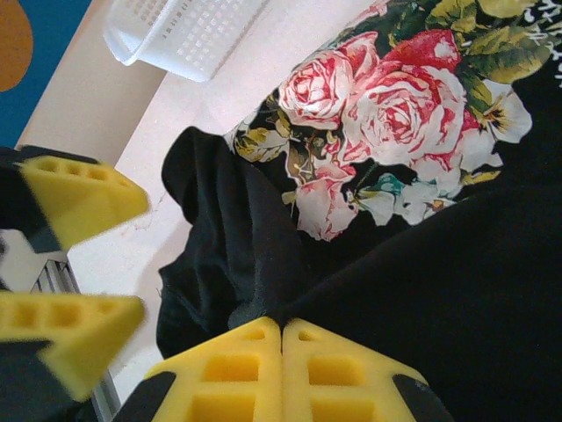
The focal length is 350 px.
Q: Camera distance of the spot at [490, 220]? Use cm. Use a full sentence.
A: Looking through the camera, the spot at [490, 220] is about 17.3 cm away.
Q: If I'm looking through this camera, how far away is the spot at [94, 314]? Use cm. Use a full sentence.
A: The spot at [94, 314] lies at roughly 12.4 cm from the camera.
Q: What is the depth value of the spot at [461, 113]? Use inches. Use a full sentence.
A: In camera coordinates, the spot at [461, 113] has a depth of 7.7 in.
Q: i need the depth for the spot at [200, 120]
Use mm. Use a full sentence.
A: The depth of the spot at [200, 120] is 454 mm.
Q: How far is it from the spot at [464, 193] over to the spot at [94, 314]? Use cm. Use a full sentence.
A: From the spot at [464, 193] to the spot at [94, 314] it is 19.1 cm.
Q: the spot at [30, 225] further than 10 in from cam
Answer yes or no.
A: No.
